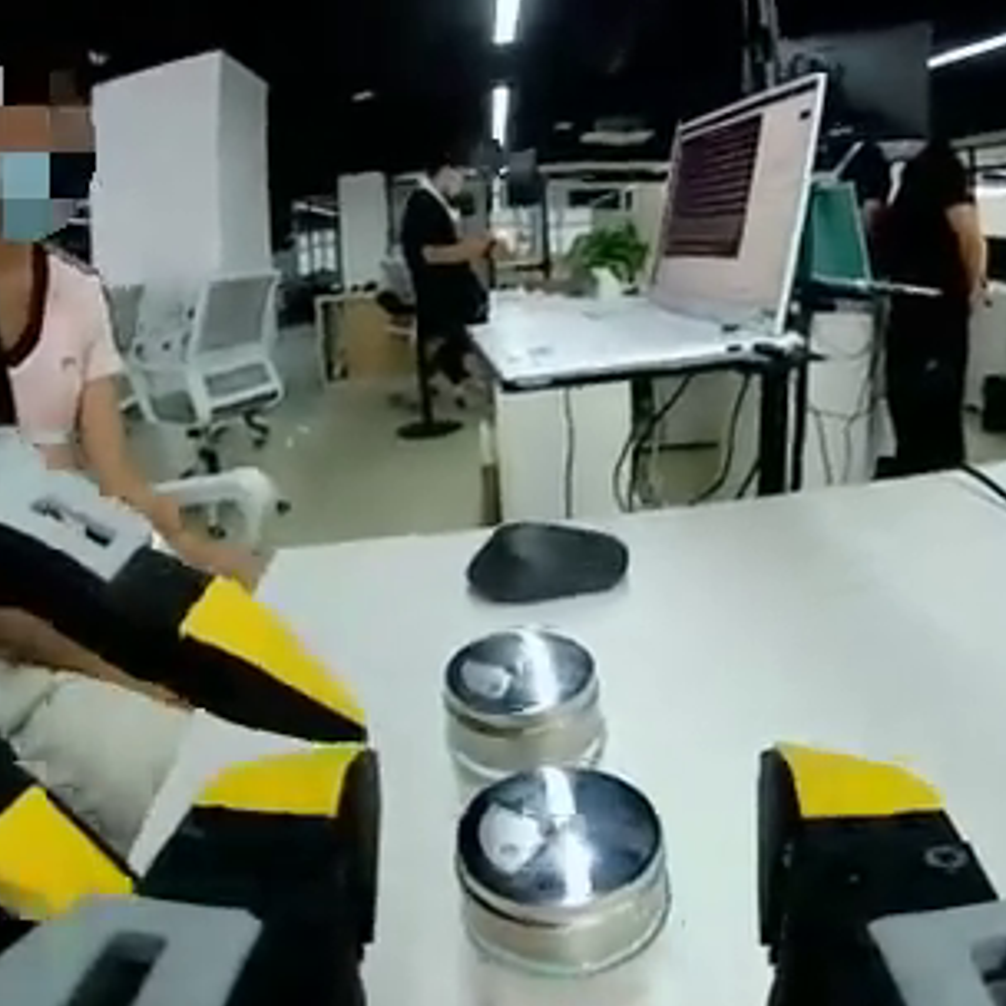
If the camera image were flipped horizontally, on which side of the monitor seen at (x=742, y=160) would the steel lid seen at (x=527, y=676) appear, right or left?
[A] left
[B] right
B
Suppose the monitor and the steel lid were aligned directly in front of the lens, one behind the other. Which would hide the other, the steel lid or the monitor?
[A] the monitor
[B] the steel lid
B
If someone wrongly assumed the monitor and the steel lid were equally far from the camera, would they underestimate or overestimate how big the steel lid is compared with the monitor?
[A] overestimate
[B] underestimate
A
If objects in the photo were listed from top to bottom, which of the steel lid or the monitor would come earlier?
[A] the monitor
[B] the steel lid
A
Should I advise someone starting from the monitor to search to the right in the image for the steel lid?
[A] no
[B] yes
A
